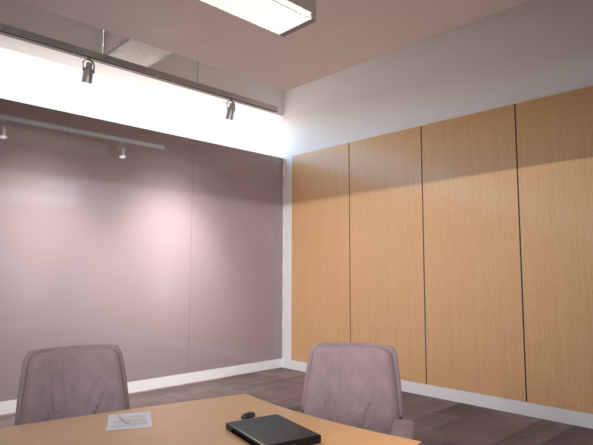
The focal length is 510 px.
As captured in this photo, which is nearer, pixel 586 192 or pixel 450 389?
pixel 586 192

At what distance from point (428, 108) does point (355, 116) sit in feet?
3.53

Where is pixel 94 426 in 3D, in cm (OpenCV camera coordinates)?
(-78, 79, 199)

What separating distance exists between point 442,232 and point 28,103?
185 inches

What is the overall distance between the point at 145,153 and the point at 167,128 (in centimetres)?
74

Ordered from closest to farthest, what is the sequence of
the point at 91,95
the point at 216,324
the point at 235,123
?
the point at 91,95 → the point at 216,324 → the point at 235,123

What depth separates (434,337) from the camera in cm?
562

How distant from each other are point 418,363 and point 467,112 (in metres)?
2.81

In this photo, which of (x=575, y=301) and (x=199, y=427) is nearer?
(x=199, y=427)

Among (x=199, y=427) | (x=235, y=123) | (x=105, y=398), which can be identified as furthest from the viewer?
(x=235, y=123)

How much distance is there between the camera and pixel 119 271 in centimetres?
576

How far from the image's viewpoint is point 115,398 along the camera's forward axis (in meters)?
2.67

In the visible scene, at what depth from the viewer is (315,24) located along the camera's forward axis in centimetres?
363

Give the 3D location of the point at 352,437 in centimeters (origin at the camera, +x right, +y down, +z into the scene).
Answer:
(20, 78, 186)

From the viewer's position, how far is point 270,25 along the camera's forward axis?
2198 millimetres

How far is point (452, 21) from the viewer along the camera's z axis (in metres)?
3.60

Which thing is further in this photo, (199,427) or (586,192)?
(586,192)

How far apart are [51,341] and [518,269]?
4.72 meters

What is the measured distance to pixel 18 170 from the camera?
16.8 feet

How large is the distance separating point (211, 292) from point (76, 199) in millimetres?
2038

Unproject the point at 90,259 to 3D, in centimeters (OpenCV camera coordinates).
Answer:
(-222, 40, 554)

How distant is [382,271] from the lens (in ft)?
20.3

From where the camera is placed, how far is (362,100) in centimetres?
661
